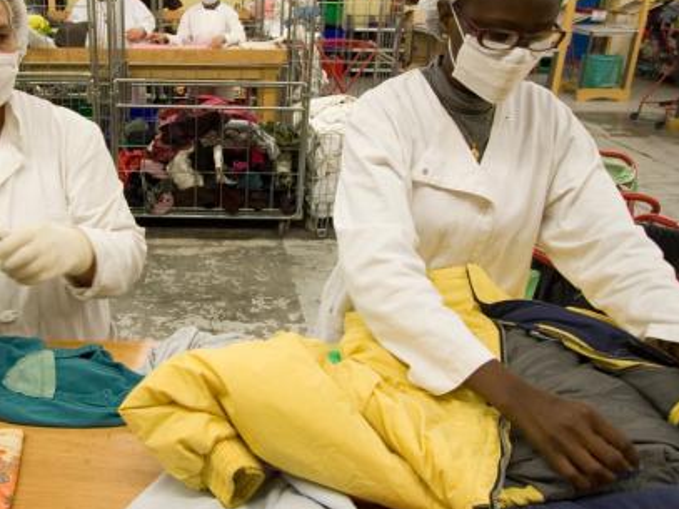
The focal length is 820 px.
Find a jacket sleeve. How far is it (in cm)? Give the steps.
Location: (396, 257)
Endpoints: (356, 104), (439, 391)
Span in the image = √((439 − 356)² + (391 − 104)²) = 299 px
Actual span ≈ 40.4 cm
Distance = focal length × actual span ÷ span in the image = 820 × 40.4 ÷ 299 = 110.8 cm
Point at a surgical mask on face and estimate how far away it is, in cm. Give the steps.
Location: (491, 67)
Endpoints: (449, 57), (528, 74)
Span in the image = √((528 − 449)² + (74 − 57)²) = 81 px
Actual span ≈ 12.2 cm
Distance = focal length × actual span ÷ span in the image = 820 × 12.2 ÷ 81 = 123.5 cm
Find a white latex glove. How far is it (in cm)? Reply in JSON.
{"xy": [44, 252], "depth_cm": 122.0}
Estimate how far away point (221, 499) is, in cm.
96.0
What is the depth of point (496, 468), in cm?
90.7
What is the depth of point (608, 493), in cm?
88.4
